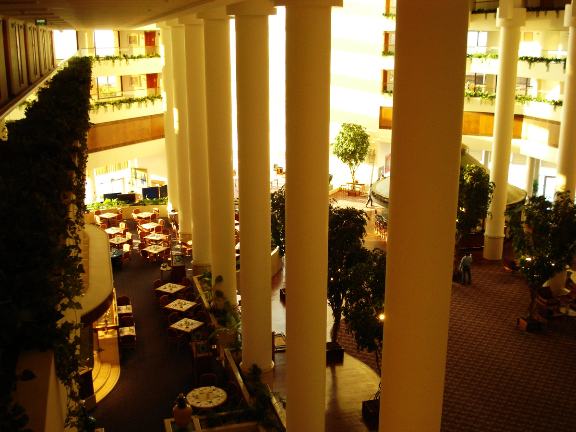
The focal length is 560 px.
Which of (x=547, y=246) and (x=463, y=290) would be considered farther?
(x=463, y=290)

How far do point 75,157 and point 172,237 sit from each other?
34.8 feet

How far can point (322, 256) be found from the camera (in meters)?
6.69

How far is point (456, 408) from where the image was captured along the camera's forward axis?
31.5 feet

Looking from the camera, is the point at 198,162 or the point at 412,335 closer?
the point at 412,335

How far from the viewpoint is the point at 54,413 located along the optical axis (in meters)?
3.36

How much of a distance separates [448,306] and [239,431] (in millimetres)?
5113

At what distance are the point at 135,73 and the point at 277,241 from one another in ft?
45.4

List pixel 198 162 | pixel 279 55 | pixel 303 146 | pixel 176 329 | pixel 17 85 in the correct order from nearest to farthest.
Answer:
pixel 303 146 < pixel 17 85 < pixel 176 329 < pixel 198 162 < pixel 279 55

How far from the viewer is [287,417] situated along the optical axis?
7273mm

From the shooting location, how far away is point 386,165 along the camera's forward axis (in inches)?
1037

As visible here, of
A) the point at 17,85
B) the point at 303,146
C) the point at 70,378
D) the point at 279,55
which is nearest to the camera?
the point at 70,378

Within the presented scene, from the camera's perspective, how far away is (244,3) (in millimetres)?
7973

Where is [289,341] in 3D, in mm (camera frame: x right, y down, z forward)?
(21, 1581, 6992)

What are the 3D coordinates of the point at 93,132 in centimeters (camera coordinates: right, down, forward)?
(-737, -315, 2103)

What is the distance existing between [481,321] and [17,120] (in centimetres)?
1043

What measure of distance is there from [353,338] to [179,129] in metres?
8.67

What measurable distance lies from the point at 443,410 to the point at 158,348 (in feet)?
19.5

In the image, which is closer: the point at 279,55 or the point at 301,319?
the point at 301,319

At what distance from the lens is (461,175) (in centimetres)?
1454

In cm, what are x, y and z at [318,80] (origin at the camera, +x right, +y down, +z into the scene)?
(33, -149, 613)

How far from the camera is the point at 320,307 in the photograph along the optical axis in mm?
6852

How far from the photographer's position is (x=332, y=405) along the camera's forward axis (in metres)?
9.70
